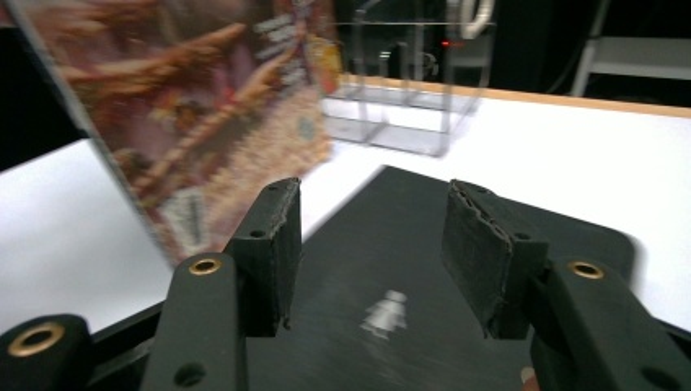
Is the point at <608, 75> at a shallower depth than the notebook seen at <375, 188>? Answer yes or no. no
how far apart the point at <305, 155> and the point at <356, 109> I'd say 5.5 inches.
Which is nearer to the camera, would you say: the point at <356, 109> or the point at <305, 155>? It's the point at <305, 155>.
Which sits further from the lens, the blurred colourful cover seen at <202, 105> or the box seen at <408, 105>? The box sits farther back.
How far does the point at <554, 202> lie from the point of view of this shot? Somewhere near 10.1 inches.
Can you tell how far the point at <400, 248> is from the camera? I'd say 7.3 inches.
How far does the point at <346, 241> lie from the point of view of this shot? The camera is 7.7 inches from the point at <346, 241>.
